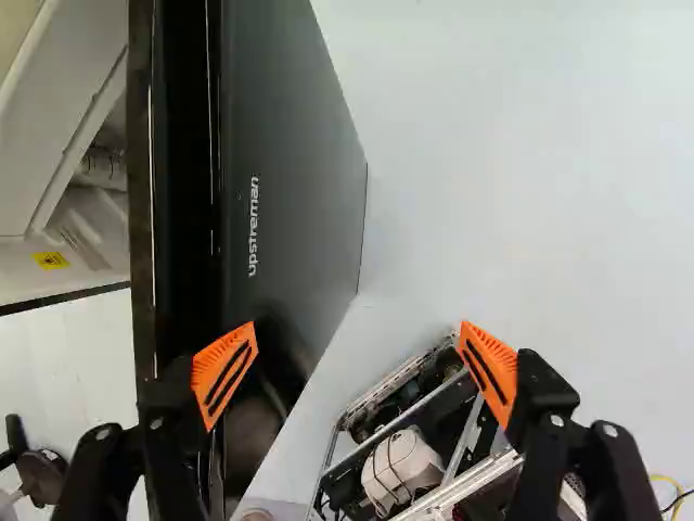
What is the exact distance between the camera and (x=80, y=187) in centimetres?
44.5

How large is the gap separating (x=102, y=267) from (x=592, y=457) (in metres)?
0.55

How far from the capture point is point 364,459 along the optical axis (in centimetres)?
66.3

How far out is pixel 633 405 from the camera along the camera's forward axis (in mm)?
869

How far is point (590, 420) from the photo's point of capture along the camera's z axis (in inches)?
35.45

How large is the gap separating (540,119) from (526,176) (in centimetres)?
16.9

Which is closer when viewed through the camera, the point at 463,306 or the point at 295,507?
the point at 463,306

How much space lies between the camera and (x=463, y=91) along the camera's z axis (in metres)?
0.80

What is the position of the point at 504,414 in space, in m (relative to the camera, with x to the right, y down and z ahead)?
(0.071, 0.069, 0.125)

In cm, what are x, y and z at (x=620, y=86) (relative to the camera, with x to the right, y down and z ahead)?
(77.8, -55.1, 73.2)

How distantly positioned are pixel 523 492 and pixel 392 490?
0.59 metres

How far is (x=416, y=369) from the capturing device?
0.88m

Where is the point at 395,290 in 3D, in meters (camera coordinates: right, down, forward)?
(0.133, 0.065, 0.922)

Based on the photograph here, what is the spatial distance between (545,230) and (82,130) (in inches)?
41.94

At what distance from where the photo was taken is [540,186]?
80.7 centimetres

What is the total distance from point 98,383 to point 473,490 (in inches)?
62.77

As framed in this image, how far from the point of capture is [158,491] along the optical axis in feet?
0.26

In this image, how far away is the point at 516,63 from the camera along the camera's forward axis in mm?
766

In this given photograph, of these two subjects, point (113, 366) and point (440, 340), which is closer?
point (440, 340)

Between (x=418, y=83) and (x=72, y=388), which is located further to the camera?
(x=72, y=388)

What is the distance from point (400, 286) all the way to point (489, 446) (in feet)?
1.79
